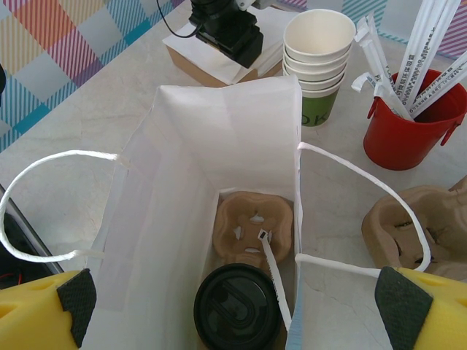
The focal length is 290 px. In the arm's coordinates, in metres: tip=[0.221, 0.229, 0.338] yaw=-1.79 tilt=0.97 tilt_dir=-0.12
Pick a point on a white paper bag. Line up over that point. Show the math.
White paper bag: at (206, 141)
Spot straight below the gripper: (265, 317)
Error right in the image ≈ -0.045 m
Error up in the image ≈ 0.158 m
Image right, in the arm's axes = (cos(yaw), sin(yaw)) = (cos(-1.79), sin(-1.79)) = (-0.217, -0.976)
Image up, in the arm's axes = (-sin(yaw), cos(yaw)) = (0.976, -0.217)
Move = error right · image right + error up · image up = -0.045 · (-0.217, -0.976) + 0.158 · (0.976, -0.217) = (0.164, 0.010) m
Target = tip + move = (0.221, 0.229) + (0.164, 0.010) = (0.385, 0.239) m
Length of the move = √(0.164² + 0.010²) = 0.164 m
Lined up already (within 0.02 m)? 0.164 ≥ 0.02, so no
